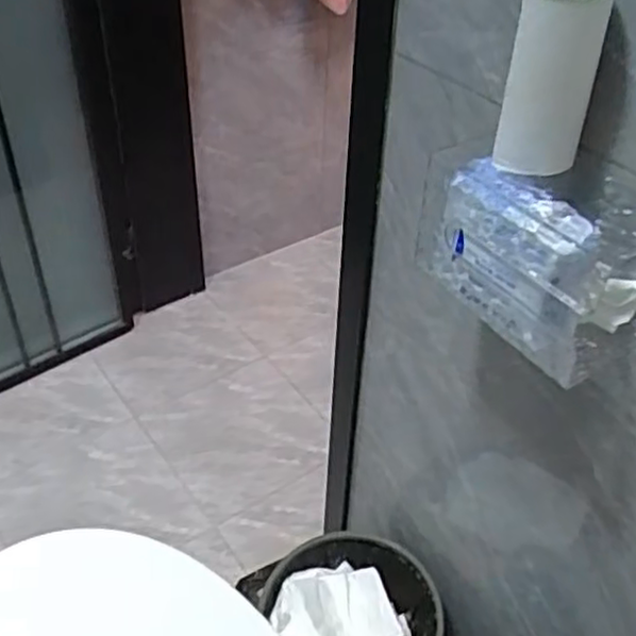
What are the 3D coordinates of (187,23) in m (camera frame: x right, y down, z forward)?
(-0.258, -0.582, 1.490)

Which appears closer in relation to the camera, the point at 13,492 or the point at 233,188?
the point at 13,492

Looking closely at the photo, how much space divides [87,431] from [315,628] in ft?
2.549

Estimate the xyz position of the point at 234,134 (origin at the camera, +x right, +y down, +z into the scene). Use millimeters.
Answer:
(-194, -427, 1757)

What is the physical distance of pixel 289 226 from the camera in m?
1.973

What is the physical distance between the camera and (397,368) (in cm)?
91.2

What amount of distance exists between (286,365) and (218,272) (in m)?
0.343

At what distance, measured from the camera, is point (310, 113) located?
184.6 cm

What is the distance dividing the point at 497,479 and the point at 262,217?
1064 millimetres

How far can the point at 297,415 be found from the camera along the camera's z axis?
1.562 metres

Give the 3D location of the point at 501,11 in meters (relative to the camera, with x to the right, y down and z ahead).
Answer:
(0.144, -0.241, 0.587)

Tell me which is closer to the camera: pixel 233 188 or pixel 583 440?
pixel 583 440

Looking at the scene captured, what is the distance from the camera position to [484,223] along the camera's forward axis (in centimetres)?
55.7

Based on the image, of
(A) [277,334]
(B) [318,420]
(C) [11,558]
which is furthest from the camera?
(A) [277,334]

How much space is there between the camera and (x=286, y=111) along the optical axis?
71.64 inches

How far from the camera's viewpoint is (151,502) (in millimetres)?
1391

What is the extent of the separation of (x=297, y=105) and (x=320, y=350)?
1.967 ft

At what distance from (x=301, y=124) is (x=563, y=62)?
138.2cm

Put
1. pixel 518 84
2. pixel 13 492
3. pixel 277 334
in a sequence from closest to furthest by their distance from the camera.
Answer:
1. pixel 518 84
2. pixel 13 492
3. pixel 277 334

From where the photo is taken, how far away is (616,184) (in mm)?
551

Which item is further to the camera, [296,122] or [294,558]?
[296,122]

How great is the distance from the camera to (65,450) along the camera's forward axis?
58.45 inches

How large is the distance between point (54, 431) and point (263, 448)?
42.0cm
